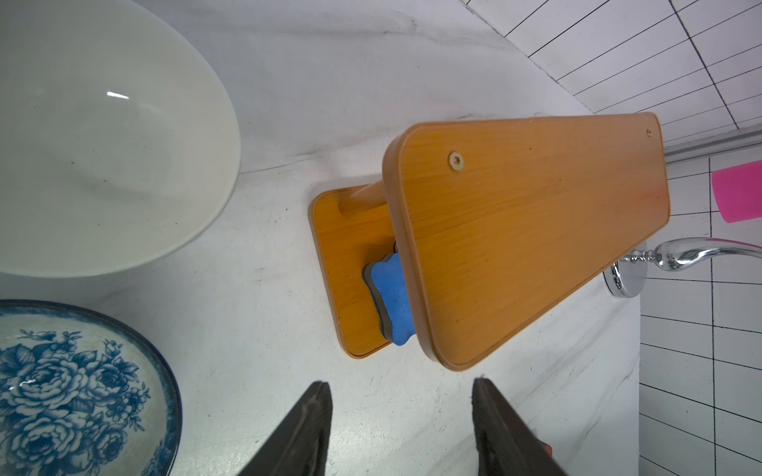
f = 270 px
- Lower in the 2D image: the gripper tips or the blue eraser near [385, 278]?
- The gripper tips.
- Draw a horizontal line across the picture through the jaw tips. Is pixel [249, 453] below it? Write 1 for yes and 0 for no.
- 1.
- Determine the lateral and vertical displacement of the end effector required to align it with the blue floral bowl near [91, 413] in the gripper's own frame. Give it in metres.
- 0.167 metres to the left / 0.058 metres down.
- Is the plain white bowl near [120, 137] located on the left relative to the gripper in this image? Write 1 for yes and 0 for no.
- 1
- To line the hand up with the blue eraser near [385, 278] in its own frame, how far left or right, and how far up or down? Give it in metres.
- 0.007 metres to the left / 0.039 metres down.
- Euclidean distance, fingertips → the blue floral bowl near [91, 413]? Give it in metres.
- 0.179 metres.
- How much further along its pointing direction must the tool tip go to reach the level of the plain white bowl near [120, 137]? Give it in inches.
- 4.3 inches.
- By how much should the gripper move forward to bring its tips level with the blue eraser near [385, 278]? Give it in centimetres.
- 12.2 centimetres.
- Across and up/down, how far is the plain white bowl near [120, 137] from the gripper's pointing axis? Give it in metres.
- 0.166 metres to the left / 0.067 metres up.
